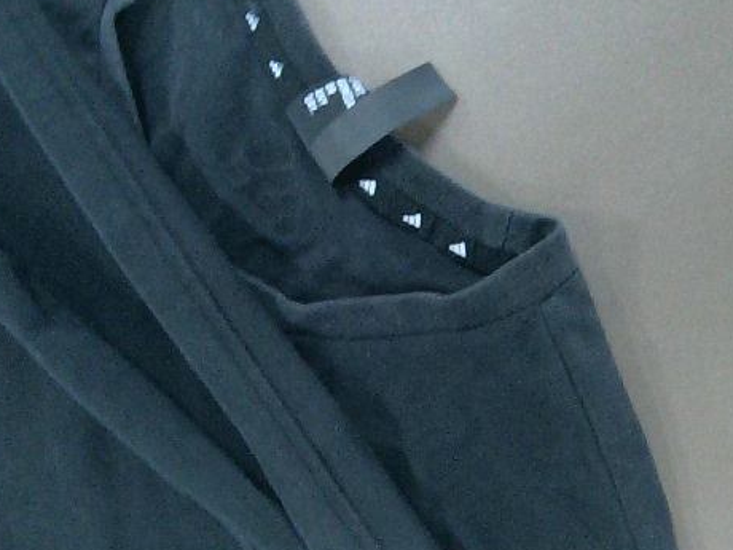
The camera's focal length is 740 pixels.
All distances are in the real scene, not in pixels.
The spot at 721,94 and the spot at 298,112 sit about 0.14 meters from each other.
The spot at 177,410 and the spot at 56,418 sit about 0.05 meters from each other.
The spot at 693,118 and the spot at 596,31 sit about 0.04 meters from each other.
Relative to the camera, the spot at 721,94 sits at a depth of 0.24 meters.
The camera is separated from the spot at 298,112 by 0.27 meters.
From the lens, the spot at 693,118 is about 0.24 meters away.
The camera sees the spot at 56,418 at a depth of 0.29 meters.
